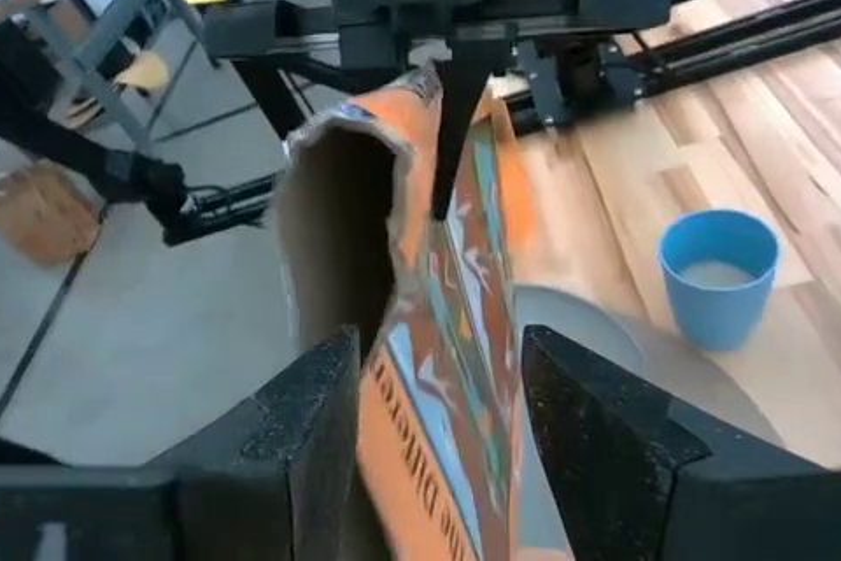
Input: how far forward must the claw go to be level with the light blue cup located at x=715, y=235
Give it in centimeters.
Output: 32.7
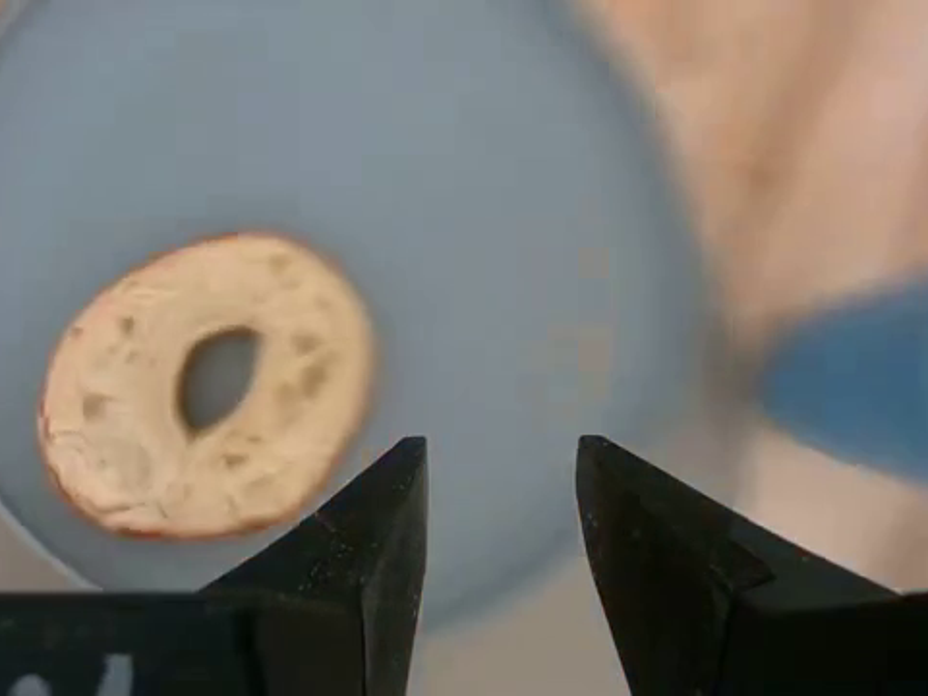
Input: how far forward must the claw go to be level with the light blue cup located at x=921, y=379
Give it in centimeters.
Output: 7.0
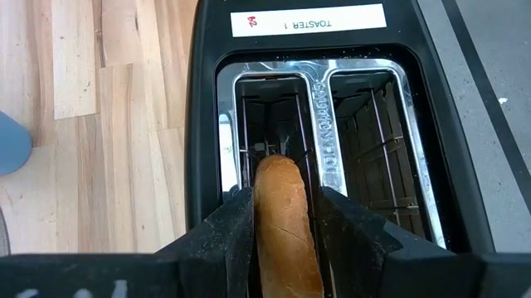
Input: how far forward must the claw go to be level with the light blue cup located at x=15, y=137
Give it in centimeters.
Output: 13.3
